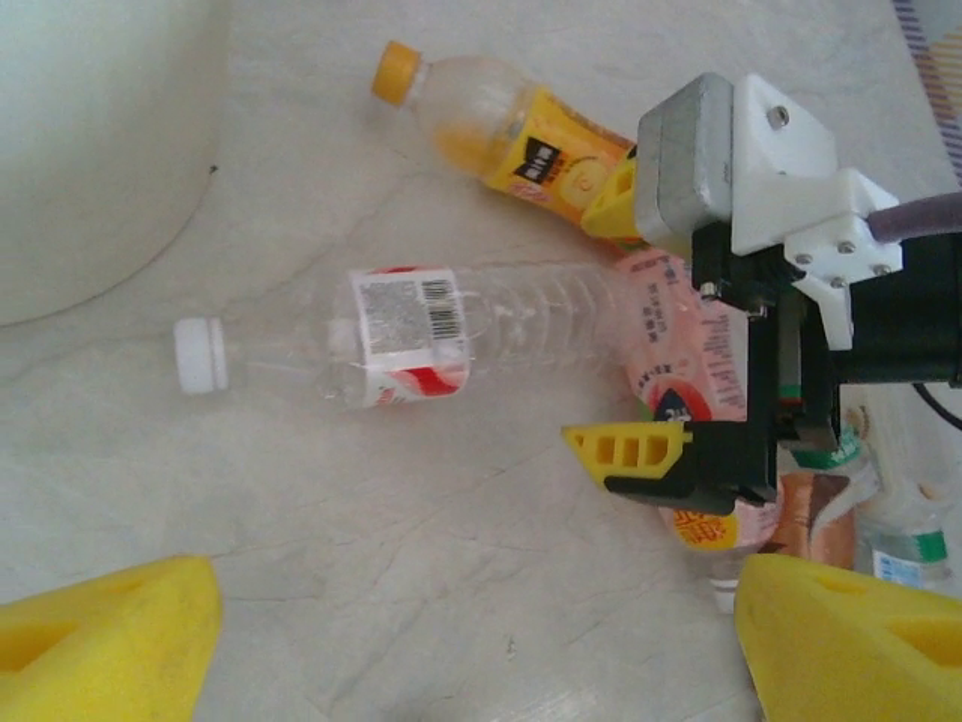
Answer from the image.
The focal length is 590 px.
A graduated filter darkens the photo progressively toward its bottom edge. Which of the orange juice bottle at pixel (496, 124) or the white cap at pixel (199, 337) gets darkened more?
A: the white cap
B: the orange juice bottle
A
Sweeping a ruler's edge bottom-to-top across the picture, which object does it meet first, the orange juice bottle at pixel (496, 124) or the white cap at pixel (199, 337)?
A: the orange juice bottle
B: the white cap
B
If a curtain were drawn across the photo starting from the right edge, would the white cap at pixel (199, 337) be hidden before the centre is?
A: no
B: yes
A
From the camera, which is not to the right of the other, the orange juice bottle at pixel (496, 124) or the white cap at pixel (199, 337)?
A: the orange juice bottle
B: the white cap
B
